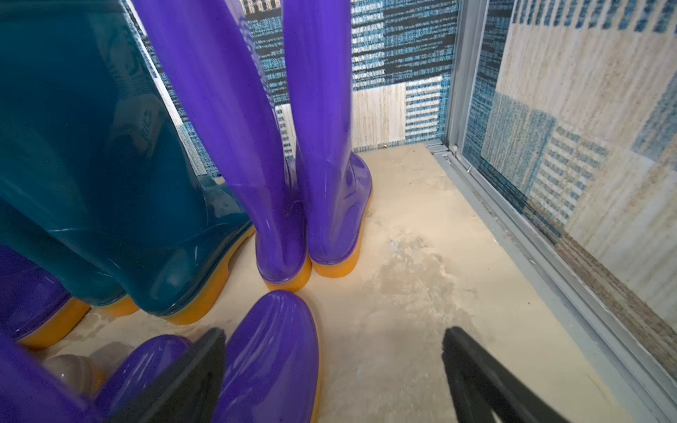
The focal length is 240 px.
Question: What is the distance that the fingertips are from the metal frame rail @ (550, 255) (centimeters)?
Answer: 34.2 centimetres

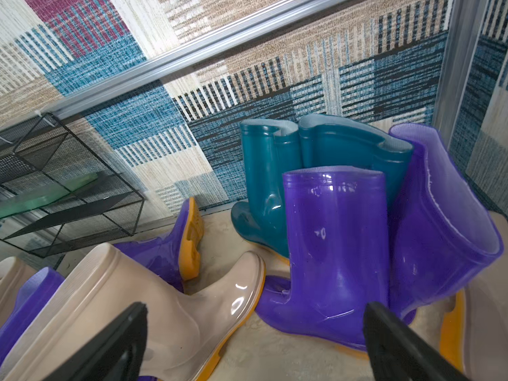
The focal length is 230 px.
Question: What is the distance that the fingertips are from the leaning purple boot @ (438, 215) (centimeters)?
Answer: 18.3 centimetres

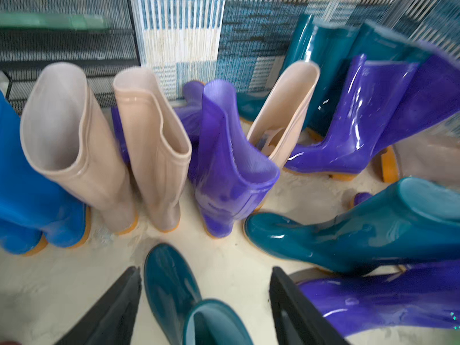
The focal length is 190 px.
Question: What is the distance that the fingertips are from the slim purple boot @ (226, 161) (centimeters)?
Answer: 12.4 centimetres

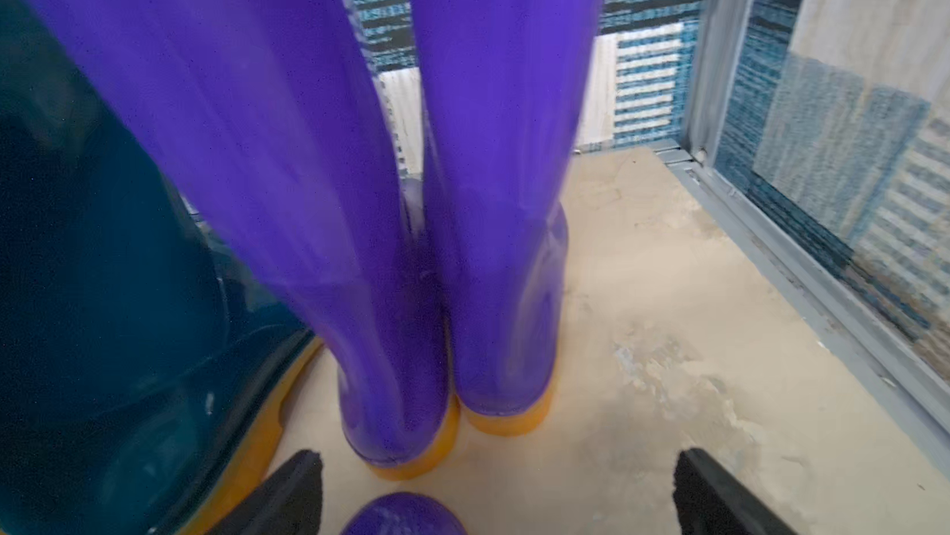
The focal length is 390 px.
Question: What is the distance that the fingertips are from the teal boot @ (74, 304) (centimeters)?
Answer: 17.2 centimetres

